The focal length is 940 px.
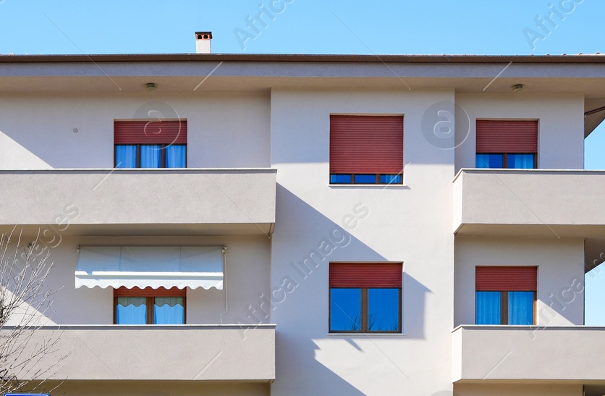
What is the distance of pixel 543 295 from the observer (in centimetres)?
1939

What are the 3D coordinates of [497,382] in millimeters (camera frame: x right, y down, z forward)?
(3938, 3720, 18713)

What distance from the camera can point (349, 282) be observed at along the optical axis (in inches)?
760

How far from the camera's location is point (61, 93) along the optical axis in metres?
20.0

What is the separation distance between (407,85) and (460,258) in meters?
3.75

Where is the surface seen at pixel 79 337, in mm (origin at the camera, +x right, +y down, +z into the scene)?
(-4289, 2679, 17856)

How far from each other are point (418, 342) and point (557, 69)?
20.3ft

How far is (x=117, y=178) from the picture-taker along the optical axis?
1863 cm

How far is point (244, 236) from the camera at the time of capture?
19.6m

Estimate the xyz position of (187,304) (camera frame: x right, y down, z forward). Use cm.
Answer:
(-238, 221, 1937)

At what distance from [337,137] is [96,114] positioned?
5.11 metres

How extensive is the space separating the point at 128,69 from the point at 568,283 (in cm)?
1005

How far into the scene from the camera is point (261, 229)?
19146 millimetres

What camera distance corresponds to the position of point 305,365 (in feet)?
61.4

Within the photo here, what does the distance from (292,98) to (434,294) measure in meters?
5.00

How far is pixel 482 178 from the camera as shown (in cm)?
1868

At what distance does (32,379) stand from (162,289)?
10.8ft

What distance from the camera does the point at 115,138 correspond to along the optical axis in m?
20.0
